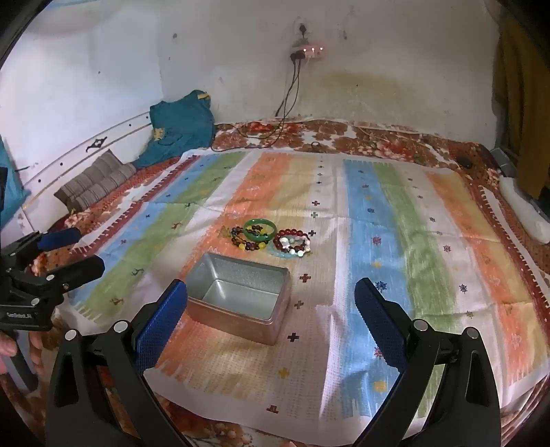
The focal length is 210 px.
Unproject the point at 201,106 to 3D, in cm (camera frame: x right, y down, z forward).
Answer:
(-43.3, -70.5, 106.4)

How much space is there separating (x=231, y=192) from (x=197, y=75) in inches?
38.50

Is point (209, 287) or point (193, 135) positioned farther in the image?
point (193, 135)

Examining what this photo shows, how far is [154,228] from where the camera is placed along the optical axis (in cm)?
48.4

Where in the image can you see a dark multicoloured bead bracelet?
[245, 242]

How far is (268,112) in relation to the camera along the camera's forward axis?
1.051m

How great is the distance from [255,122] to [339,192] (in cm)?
75.8

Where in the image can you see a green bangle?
[259, 228]

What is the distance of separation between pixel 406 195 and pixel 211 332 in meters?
0.602

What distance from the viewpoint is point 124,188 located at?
27.71 inches

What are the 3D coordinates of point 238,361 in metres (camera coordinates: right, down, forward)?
(-0.048, 0.180, 0.236)

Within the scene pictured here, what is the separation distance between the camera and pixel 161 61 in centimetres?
95.5

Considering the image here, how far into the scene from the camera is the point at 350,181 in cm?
60.7

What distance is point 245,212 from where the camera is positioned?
514 millimetres

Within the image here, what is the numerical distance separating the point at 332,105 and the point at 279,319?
1.036 metres

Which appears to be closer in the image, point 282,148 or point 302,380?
point 302,380

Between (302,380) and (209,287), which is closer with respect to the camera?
(302,380)

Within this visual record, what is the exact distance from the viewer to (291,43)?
766mm

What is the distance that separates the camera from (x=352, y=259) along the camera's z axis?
1.227 ft
